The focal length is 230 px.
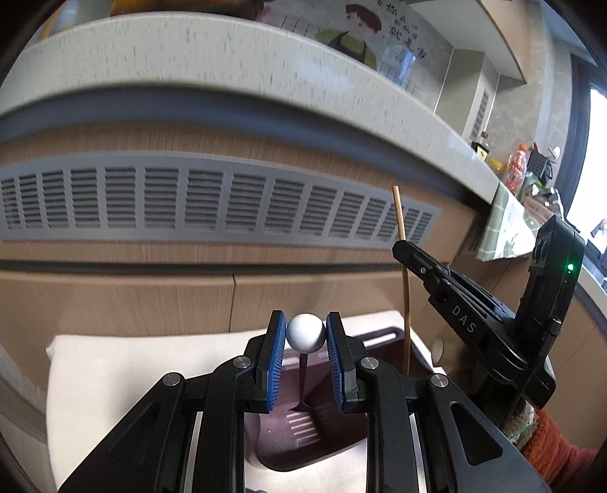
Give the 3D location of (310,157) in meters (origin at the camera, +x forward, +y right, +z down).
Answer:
(0.198, 0.006, -0.089)

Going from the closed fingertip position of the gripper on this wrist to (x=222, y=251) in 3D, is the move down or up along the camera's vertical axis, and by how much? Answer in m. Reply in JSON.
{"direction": "up", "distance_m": 0.039}

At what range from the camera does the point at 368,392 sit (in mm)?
65

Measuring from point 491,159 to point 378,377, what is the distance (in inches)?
44.59

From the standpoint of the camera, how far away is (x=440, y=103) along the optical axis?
78.9cm

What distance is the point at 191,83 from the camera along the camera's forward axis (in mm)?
106

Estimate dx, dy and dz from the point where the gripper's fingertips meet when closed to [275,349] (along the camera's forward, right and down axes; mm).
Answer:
(-46, -11, 1)

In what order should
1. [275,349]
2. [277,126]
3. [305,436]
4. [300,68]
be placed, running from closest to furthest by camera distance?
[275,349]
[300,68]
[277,126]
[305,436]

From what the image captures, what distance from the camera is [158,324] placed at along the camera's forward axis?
0.778 feet

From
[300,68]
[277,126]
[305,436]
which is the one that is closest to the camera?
[300,68]

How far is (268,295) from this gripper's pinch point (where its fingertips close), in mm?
159

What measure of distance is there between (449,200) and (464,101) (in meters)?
0.841

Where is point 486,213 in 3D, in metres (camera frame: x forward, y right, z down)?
(0.410, 0.421, -0.098)

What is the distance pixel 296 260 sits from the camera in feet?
0.863

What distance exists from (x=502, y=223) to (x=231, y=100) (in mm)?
567

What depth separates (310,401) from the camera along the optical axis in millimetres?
219

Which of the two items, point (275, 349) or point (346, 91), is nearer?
point (275, 349)

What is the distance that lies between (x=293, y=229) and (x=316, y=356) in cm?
12.5

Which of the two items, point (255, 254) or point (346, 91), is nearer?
point (346, 91)

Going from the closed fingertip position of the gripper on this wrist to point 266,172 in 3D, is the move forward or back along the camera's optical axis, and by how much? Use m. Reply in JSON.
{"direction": "forward", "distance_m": 0.059}

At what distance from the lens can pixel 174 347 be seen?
0.797 ft

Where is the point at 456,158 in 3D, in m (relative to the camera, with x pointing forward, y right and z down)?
(0.234, 0.197, -0.126)

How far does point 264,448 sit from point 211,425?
0.207m

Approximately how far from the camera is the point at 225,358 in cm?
25.9

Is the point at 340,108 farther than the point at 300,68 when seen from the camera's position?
Yes

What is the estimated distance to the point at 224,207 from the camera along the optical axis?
0.193 m

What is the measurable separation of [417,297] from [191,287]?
1.440ft
